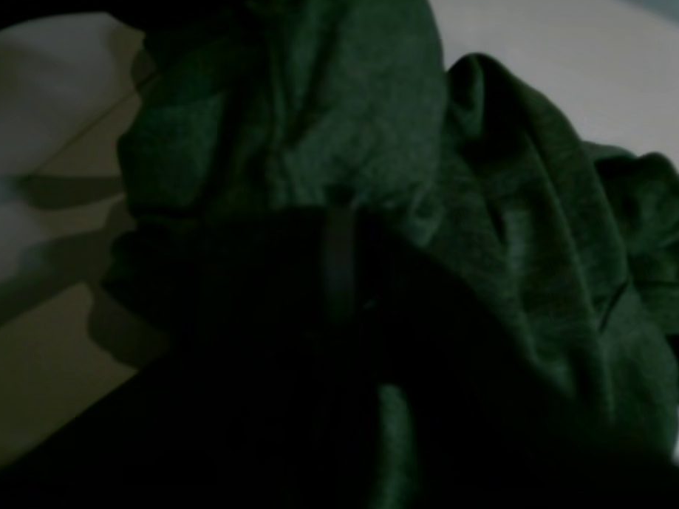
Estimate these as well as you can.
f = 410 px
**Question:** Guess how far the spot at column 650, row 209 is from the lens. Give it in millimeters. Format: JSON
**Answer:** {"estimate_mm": 130}

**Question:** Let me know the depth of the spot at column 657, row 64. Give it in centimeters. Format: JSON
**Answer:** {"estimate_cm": 19.9}

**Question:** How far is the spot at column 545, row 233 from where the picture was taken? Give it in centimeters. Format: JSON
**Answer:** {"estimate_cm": 12.3}

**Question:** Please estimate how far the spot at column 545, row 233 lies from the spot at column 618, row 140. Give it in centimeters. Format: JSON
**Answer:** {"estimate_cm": 10.3}

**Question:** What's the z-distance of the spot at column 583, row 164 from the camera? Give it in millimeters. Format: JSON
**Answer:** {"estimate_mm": 128}

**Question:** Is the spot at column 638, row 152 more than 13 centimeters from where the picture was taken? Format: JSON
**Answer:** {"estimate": true}

